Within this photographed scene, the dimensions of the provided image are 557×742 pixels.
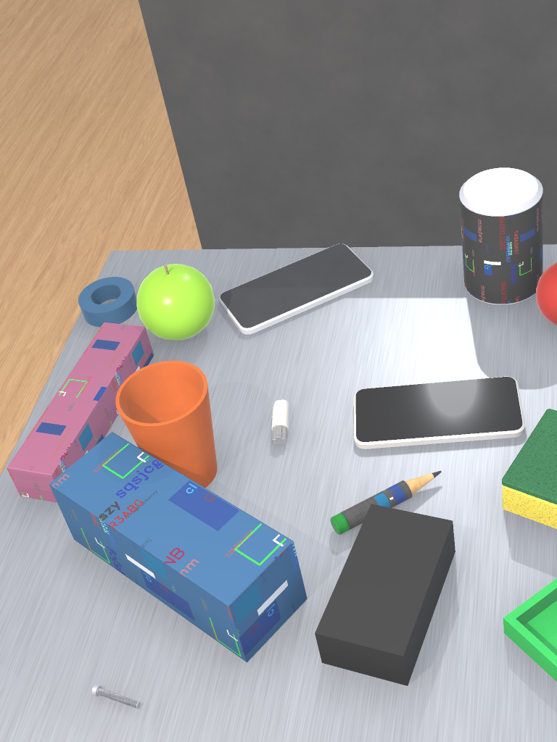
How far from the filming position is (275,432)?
941 millimetres

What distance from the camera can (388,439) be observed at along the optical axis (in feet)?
3.012

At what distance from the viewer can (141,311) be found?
104.2cm

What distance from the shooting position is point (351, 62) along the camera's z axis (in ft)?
4.284

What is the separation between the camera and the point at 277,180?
144.3 centimetres

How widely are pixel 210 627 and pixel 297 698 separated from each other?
0.272ft

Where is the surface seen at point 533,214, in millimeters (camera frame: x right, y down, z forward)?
(226, -139, 970)

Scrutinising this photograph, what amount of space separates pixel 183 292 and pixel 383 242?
0.519 meters

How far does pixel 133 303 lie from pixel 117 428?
16.8cm

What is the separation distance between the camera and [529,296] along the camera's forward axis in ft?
3.370

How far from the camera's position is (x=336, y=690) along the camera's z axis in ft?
2.497

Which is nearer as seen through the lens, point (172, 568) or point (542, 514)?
point (172, 568)

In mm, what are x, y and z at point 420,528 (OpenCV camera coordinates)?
(105, 116, 807)

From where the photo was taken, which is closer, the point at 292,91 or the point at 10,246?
the point at 292,91

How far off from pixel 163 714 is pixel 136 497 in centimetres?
16.0

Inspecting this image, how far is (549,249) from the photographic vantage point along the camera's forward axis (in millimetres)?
1084

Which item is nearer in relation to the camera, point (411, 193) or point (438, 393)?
point (438, 393)
